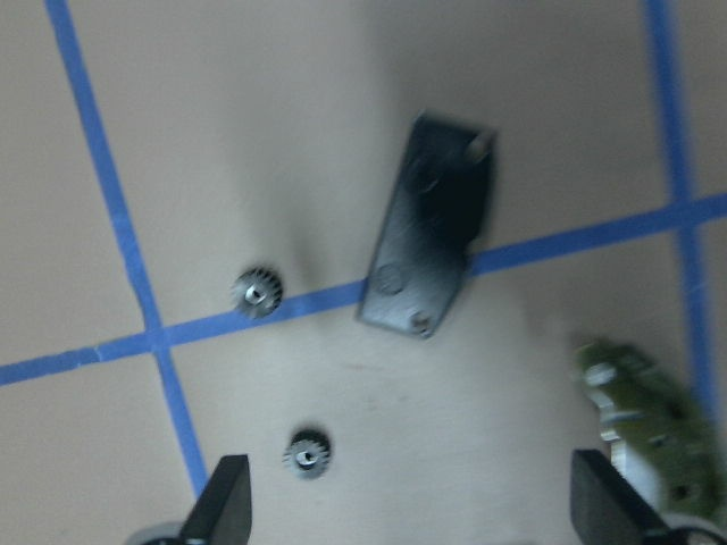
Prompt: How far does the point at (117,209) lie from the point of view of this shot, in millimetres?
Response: From the viewpoint of this photo, the point at (117,209) is 243 mm away.

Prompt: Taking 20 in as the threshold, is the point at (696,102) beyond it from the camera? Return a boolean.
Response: false

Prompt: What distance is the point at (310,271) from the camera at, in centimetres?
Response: From the lens, the point at (310,271) is about 24.0 cm away.

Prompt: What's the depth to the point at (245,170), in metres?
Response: The point at (245,170) appears at a camera distance of 0.235 m.

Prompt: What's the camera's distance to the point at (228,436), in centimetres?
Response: In camera coordinates, the point at (228,436) has a depth of 25.9 cm.

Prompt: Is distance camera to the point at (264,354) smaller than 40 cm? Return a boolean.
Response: true

